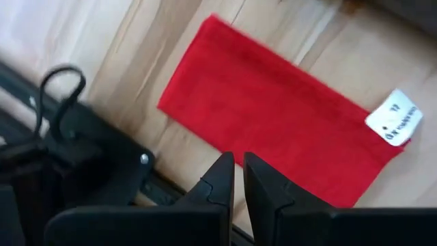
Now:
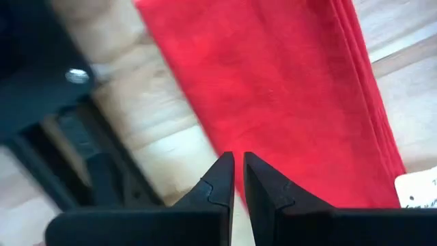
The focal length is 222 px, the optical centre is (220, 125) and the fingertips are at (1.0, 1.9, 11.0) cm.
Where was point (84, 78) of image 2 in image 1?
[148, 158]
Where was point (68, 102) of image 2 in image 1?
[144, 176]
